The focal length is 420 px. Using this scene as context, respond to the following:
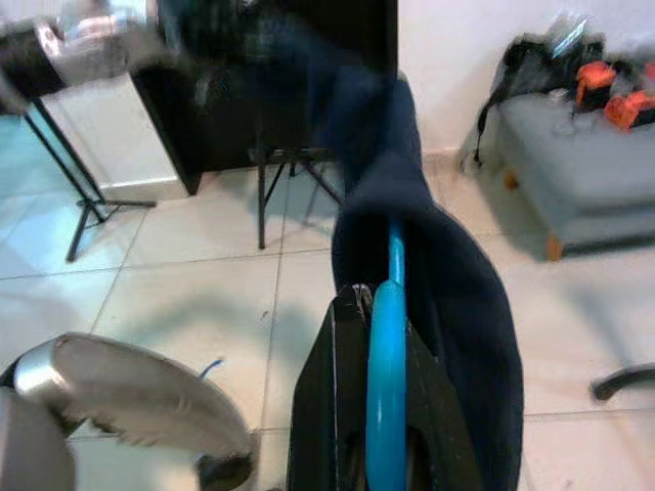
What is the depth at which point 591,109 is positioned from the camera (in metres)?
0.982

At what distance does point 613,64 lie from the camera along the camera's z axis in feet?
3.485

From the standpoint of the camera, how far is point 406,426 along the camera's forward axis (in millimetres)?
66

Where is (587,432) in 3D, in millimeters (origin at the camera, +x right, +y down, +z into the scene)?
(542, 393, 846)

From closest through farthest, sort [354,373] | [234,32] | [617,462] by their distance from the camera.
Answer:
[354,373] → [234,32] → [617,462]

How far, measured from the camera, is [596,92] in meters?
0.967

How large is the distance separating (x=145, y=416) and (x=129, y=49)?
1.181ft

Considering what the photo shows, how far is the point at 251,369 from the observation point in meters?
1.034

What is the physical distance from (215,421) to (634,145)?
39.64 inches

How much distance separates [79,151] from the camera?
4.565 ft

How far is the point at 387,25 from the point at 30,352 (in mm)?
1101

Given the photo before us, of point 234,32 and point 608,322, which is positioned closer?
point 234,32

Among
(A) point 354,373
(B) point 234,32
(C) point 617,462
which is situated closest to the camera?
(A) point 354,373

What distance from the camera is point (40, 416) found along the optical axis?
0.337 meters

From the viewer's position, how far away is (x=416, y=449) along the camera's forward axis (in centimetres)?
6.6

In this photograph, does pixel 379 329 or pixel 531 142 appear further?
pixel 531 142

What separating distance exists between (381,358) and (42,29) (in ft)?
1.387

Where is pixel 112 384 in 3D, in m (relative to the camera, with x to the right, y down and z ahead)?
(-0.208, 0.140, 0.404)

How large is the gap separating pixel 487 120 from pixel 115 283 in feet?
4.049

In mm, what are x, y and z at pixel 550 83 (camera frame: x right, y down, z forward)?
(576, -405, 1050)

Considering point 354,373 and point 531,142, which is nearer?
point 354,373

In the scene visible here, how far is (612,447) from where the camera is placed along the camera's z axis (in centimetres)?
82.4

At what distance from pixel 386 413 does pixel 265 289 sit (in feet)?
3.756
